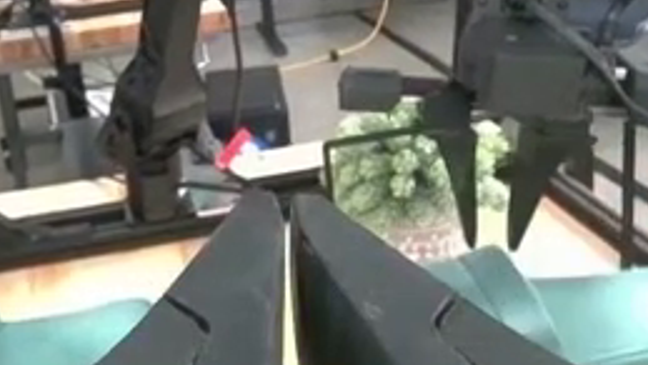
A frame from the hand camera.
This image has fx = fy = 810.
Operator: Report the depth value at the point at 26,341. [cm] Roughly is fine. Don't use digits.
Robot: fifty-eight centimetres
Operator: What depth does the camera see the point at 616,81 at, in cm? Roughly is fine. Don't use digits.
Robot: forty-one centimetres
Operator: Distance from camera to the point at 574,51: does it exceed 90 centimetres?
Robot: no
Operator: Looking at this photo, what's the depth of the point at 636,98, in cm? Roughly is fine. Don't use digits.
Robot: forty-three centimetres
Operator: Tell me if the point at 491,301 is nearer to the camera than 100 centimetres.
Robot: yes
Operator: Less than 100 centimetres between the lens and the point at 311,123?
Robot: no
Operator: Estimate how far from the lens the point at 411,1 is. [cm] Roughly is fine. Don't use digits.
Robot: four hundred ninety-eight centimetres
